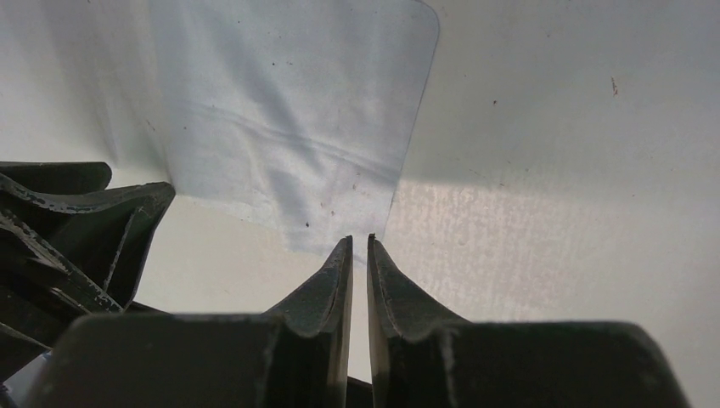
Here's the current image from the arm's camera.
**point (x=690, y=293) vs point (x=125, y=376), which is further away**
Point (x=690, y=293)

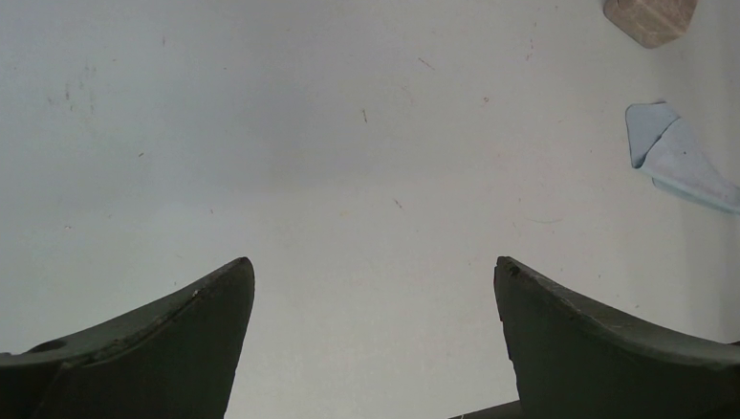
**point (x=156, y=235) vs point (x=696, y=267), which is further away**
Point (x=696, y=267)

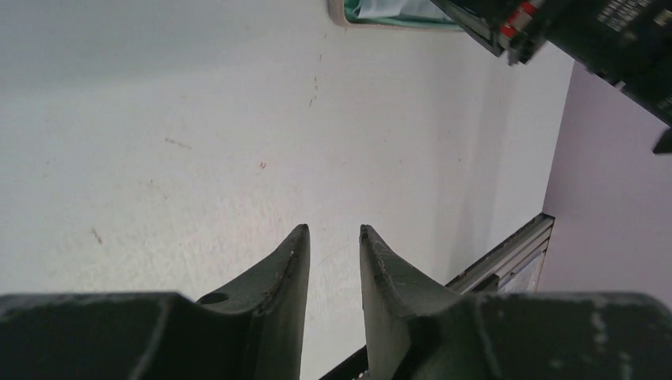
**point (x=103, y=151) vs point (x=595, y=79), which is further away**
Point (x=595, y=79)

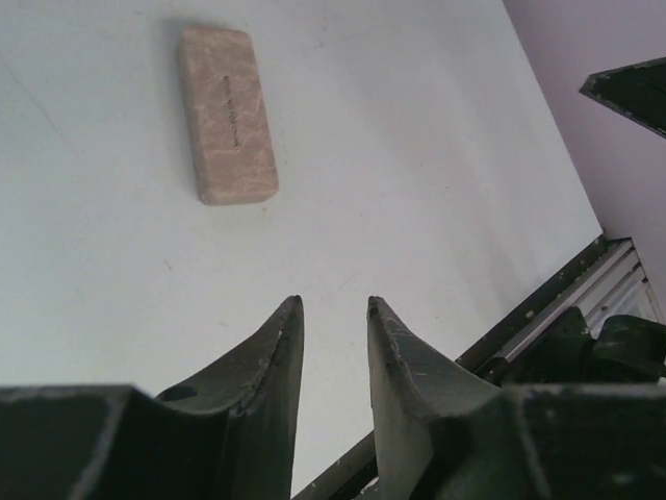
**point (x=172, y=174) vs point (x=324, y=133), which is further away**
Point (x=324, y=133)

